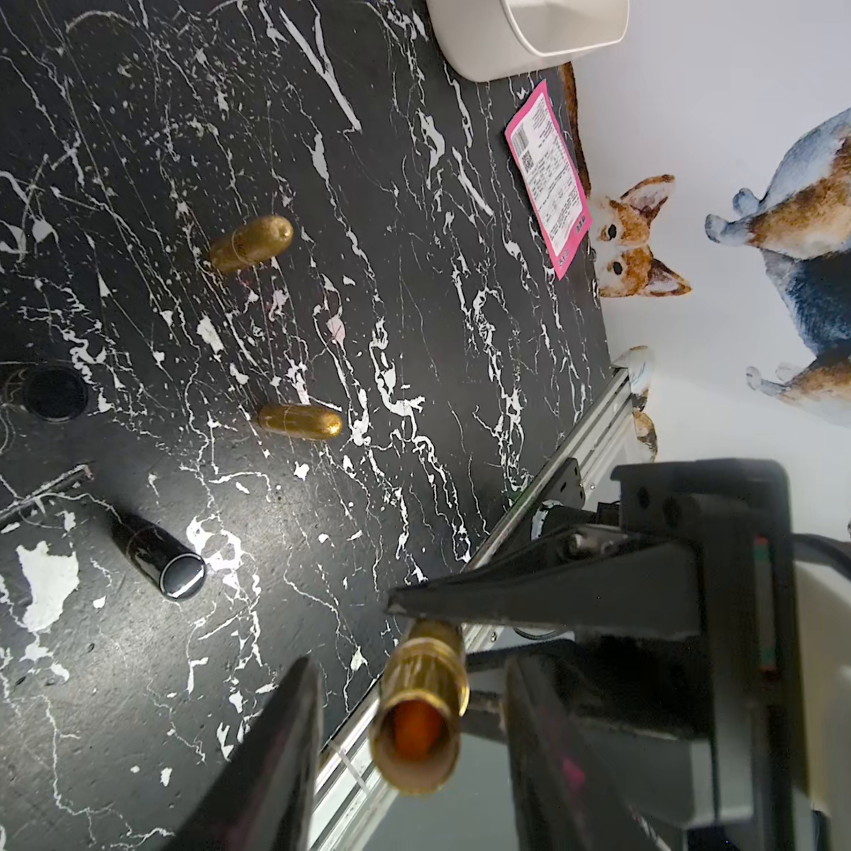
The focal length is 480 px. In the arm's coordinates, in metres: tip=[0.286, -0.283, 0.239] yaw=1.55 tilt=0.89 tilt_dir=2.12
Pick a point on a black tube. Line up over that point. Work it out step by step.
Black tube: at (159, 552)
Where the gripper would land: (420, 684)
Gap right in the image ≈ 0.003 m
Gap up in the image ≈ -0.010 m, after correcting for the viewing angle (in raw pixels, the point is above the landing spot)
Image right, in the arm's axes = (cos(yaw), sin(yaw)) = (cos(1.55), sin(1.55)) = (0.021, 1.000)
Image up, in the arm's axes = (-sin(yaw), cos(yaw)) = (-1.000, 0.021)
Move = gap right · image right + gap up · image up = 0.003 · (0.021, 1.000) + (-0.010) · (-1.000, 0.021) = (0.010, 0.003) m
Target = tip + move = (0.286, -0.283) + (0.010, 0.003) = (0.296, -0.280) m
Distance to move = √(0.010² + 0.003²) = 0.010 m
Already lined up (within 0.02 m)? 0.010 < 0.02, so yes
